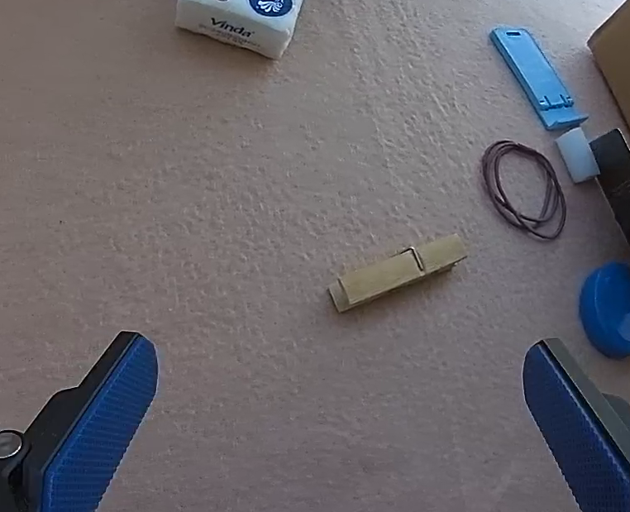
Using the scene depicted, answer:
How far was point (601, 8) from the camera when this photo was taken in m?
0.360

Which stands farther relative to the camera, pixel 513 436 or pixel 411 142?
pixel 411 142

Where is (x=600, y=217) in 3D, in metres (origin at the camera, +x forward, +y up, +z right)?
(0.258, 0.019, 0.163)

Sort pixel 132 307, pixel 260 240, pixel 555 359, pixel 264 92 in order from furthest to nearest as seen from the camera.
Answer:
pixel 264 92
pixel 260 240
pixel 132 307
pixel 555 359

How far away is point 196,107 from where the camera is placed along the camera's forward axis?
8.13 inches

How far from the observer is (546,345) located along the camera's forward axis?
0.337 feet

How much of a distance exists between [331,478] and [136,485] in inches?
2.66

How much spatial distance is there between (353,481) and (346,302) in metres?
0.068

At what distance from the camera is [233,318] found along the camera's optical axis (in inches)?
7.15

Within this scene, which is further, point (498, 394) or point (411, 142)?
point (411, 142)

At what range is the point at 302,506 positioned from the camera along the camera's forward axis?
0.539 ft

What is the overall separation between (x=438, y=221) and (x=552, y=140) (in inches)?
4.20

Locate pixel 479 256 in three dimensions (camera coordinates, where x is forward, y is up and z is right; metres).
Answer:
(0.222, -0.001, 0.074)

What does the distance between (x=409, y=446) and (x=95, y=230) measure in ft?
0.465

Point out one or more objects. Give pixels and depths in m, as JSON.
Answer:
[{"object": "wooden clothespin", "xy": [397, 271], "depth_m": 0.194}]

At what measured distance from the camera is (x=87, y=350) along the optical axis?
161 mm

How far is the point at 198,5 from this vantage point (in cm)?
19.8

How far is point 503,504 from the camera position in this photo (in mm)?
184
